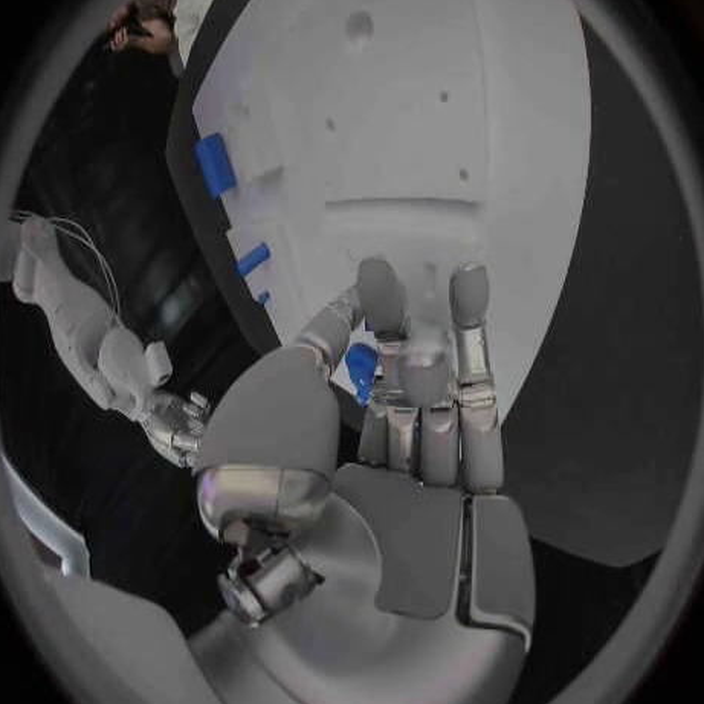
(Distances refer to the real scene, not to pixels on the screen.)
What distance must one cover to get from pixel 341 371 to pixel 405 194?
214 mm

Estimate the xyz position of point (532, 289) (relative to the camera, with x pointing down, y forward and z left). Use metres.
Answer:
(-0.029, 0.095, -0.107)

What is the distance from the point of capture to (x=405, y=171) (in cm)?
9.8

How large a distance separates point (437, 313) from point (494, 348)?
0.050m

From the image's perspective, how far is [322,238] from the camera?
0.165m

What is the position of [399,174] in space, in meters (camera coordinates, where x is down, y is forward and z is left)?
(-0.081, 0.101, -0.027)

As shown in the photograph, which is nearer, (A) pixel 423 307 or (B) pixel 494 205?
(B) pixel 494 205

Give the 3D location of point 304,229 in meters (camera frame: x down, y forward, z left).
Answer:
(-0.086, 0.171, 0.042)

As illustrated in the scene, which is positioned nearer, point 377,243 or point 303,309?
point 377,243

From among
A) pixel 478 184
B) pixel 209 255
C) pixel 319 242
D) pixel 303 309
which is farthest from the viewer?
pixel 209 255

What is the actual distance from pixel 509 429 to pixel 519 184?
179 mm

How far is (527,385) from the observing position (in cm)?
13.4

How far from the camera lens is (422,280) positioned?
0.412 feet

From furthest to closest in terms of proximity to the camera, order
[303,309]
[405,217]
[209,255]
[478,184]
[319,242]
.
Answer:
[209,255], [303,309], [319,242], [405,217], [478,184]

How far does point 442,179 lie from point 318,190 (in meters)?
0.091

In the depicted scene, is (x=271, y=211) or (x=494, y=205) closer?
(x=494, y=205)

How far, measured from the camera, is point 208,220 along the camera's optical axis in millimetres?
273

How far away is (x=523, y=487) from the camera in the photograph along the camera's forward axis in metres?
0.197

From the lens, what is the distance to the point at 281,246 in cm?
19.0

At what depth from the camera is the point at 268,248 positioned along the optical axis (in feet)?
0.661

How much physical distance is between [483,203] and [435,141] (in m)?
0.037

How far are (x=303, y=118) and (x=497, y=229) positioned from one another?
139 millimetres

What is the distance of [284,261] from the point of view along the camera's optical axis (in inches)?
7.88
